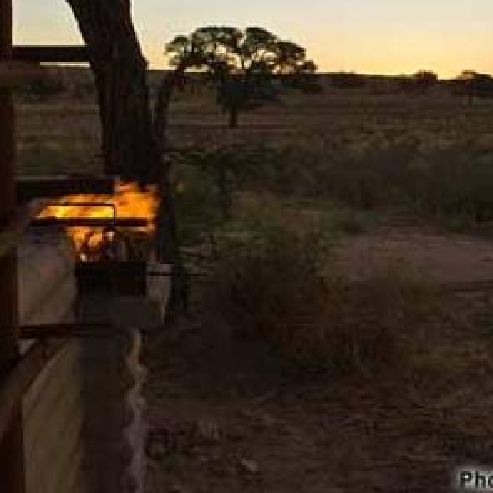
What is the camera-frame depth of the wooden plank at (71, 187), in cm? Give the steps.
Opposite edges: (16, 190), (114, 183)
True size parallel to the image plane ≈ 32.4 cm
Size in pixels = √((114 − 16)² + (190 − 183)²) = 98 px
Focal length ≈ 1110 px
Depth = focal length × true size ÷ size in pixels = 1110 × 32.4 ÷ 98 = 367.0 cm
